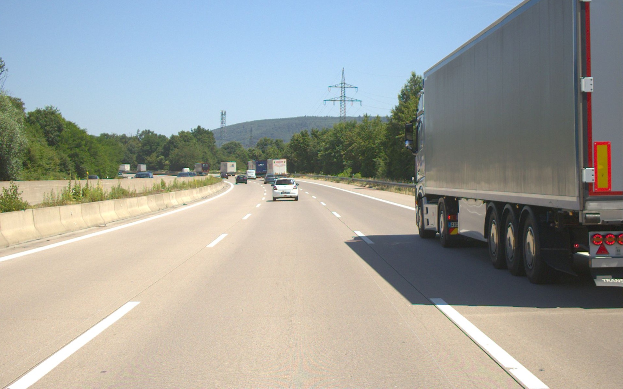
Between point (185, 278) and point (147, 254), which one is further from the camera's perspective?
point (147, 254)

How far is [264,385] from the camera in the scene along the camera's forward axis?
8.00 m

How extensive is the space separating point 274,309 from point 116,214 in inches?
1199

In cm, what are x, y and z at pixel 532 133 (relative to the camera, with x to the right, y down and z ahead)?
(314, -80, 1568)

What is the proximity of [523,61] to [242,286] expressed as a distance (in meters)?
5.20

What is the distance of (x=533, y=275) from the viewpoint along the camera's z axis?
1648 centimetres

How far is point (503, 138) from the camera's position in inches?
699

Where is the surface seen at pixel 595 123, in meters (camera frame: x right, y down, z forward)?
(3.18, -0.74, 12.34)

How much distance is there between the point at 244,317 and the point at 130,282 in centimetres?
472

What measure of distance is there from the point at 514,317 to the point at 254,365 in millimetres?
3929

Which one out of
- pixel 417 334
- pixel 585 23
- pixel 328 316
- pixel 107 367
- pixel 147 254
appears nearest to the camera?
pixel 107 367

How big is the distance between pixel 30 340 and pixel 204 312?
2.50 m

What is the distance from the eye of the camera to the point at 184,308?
1279 centimetres

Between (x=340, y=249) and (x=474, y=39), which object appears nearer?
(x=474, y=39)

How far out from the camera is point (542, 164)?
15047 millimetres

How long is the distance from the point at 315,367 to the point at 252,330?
2270 millimetres

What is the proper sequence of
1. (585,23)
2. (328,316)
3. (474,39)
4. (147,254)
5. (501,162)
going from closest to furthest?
(328,316)
(585,23)
(501,162)
(474,39)
(147,254)

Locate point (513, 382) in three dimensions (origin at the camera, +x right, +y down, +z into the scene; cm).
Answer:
(148, 139, 808)

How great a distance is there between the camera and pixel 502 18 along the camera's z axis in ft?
57.6

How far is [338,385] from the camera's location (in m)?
7.98

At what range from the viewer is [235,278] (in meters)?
16.5

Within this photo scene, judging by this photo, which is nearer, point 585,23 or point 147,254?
point 585,23

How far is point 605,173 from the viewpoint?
12119 millimetres
